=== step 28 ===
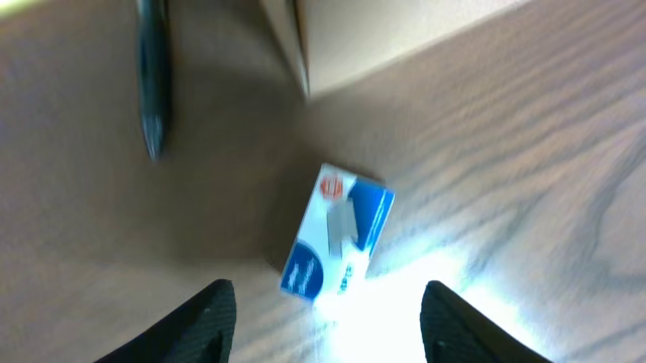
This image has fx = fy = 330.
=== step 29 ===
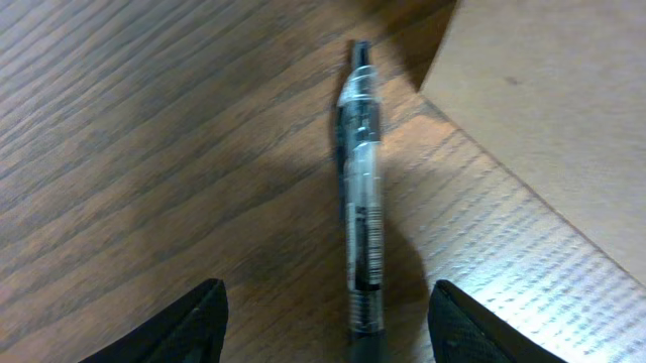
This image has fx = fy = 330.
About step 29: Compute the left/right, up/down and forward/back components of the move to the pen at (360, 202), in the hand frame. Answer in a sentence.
Move 1.1 centimeters right, 2.3 centimeters up and 1.5 centimeters forward.
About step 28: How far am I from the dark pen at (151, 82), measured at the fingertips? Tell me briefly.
10.6 centimeters from the fingertips.
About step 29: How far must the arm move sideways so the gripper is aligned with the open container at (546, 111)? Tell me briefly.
Should be 4.6 centimeters right.
